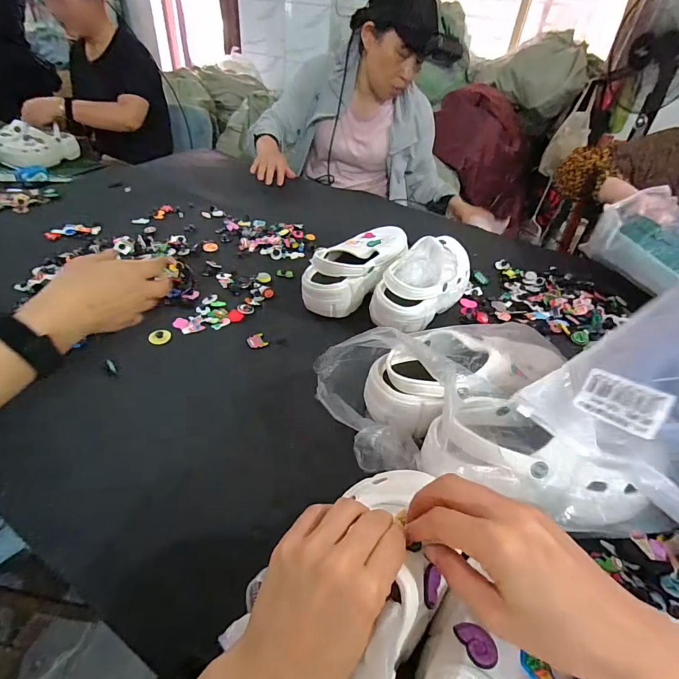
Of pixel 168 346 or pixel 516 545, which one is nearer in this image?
pixel 516 545

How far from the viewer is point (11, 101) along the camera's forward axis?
5.131 ft

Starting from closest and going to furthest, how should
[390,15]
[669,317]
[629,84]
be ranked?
[669,317] → [390,15] → [629,84]

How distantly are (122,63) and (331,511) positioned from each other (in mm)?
1834

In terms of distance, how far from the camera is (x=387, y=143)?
1098 mm

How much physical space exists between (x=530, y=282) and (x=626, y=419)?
50.6 centimetres

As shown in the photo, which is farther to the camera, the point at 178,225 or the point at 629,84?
the point at 629,84

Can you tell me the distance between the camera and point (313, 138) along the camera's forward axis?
3.835ft

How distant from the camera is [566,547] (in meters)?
0.23

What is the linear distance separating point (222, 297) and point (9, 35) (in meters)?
1.77

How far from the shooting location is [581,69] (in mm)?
2163

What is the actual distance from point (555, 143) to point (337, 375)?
2.36m

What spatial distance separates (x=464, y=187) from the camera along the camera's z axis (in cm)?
220.6

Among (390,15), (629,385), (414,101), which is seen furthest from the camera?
(414,101)

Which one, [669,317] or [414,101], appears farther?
[414,101]

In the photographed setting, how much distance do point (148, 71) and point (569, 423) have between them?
6.084 feet

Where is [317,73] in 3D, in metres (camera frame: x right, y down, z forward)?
(-0.061, -0.739, 1.055)

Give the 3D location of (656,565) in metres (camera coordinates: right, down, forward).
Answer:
(0.300, 0.213, 0.358)

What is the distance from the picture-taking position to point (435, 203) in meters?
1.23

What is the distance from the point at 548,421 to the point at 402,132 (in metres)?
1.00

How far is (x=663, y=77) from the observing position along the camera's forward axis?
1.75 metres

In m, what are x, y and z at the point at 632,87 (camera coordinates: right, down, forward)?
(1.547, -1.330, 2.003)

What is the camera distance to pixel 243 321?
608 mm
